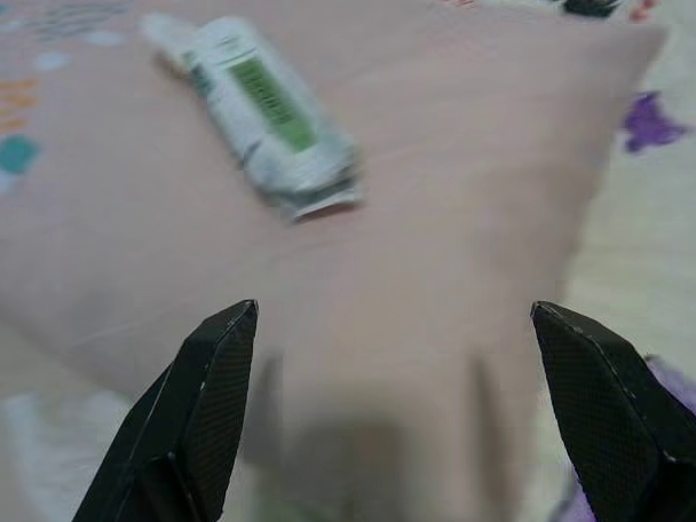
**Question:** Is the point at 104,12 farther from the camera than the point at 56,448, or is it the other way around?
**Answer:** The point at 104,12

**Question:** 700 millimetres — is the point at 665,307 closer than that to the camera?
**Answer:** Yes

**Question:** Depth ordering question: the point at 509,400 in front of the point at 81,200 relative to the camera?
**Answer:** Yes

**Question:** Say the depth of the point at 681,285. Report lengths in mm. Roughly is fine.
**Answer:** 318 millimetres

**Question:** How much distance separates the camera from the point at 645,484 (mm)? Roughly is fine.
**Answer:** 68 millimetres

